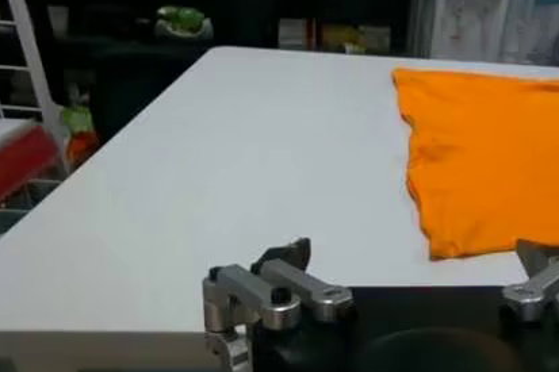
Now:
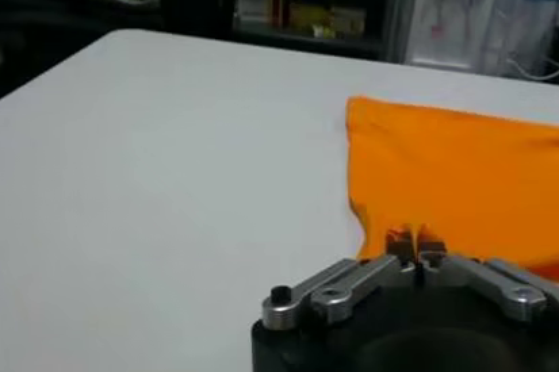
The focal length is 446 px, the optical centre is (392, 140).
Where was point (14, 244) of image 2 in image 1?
[208, 164]
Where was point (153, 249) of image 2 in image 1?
[289, 166]
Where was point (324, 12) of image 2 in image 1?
[353, 31]
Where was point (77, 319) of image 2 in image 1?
[260, 195]
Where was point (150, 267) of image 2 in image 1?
[290, 174]
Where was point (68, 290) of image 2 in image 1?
[248, 184]
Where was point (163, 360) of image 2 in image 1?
[313, 212]
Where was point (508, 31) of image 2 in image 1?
[523, 36]
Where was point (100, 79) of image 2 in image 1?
[216, 79]
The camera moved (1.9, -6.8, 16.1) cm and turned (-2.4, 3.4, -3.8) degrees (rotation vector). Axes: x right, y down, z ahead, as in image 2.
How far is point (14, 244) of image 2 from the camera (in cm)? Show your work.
In image 1: (208, 164)
Lens distortion: too large to triangulate
Estimated depth ≈ 26.1 cm
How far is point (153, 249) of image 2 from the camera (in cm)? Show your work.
In image 1: (289, 166)
Lens distortion: small
Without the rotation = (289, 166) rotated by (2.4, -3.4, 3.8) degrees = (260, 140)
Shift in y = 140 − 249 = -109 px
Pixels from centre = 140 − 140 = 0 px
Depth = (focal length × move down − pixels from centre × move ahead) / shift = (446 × (-6.8) − 0 × 16.1) / (-109) = (-3032.8 − 0) / (-109) = -3032.8 / (-109) = 27.8 cm
